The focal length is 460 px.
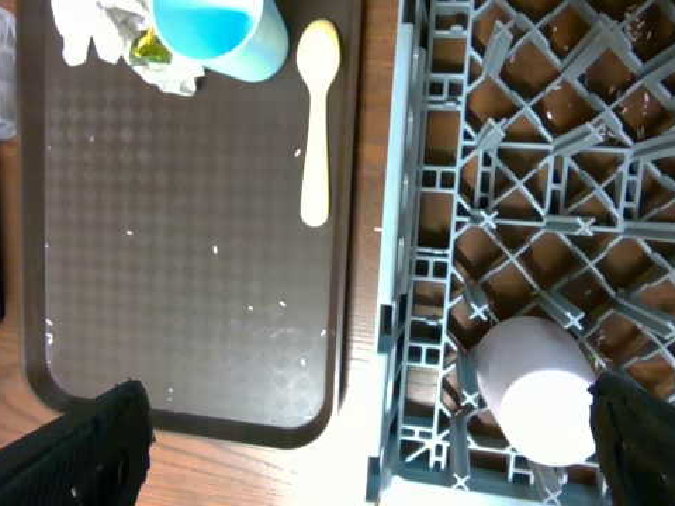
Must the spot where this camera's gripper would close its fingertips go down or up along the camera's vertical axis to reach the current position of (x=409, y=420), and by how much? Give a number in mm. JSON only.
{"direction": "down", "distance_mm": 99}

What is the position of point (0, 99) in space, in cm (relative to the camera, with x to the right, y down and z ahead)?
(-28.7, -13.2, 40.1)

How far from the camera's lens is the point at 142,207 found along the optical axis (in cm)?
40.5

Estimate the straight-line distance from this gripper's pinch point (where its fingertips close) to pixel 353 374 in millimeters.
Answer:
290

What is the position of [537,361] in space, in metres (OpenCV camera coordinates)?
(0.114, 0.062, 0.252)

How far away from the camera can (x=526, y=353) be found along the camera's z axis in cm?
26.6

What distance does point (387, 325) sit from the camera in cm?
28.2

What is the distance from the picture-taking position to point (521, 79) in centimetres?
32.2

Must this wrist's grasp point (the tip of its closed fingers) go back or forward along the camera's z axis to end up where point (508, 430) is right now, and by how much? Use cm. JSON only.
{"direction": "forward", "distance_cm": 15.7}

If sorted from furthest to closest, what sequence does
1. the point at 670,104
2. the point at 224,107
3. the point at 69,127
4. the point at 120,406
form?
the point at 69,127 → the point at 224,107 → the point at 670,104 → the point at 120,406

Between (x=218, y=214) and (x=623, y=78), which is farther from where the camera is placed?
(x=218, y=214)

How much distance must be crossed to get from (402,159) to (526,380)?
0.460 feet

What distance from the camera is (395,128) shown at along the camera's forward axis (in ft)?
0.84

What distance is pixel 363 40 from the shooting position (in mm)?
350

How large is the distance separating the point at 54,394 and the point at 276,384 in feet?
0.73

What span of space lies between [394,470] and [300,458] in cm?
9.2

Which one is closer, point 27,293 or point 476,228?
point 476,228

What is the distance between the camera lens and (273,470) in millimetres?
404

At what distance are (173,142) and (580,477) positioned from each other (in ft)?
1.39

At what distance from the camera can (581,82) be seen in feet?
1.01

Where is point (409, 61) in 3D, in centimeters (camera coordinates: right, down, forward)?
(4.1, -10.7, 25.1)

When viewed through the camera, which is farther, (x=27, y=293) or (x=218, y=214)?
(x=27, y=293)

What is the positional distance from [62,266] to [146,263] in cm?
8.7

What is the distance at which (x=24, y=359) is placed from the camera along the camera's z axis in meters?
0.44

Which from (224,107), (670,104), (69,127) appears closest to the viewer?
(670,104)

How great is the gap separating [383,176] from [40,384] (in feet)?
1.24

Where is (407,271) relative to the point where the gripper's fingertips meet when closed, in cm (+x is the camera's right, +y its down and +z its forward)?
(4.3, -2.1, 21.6)
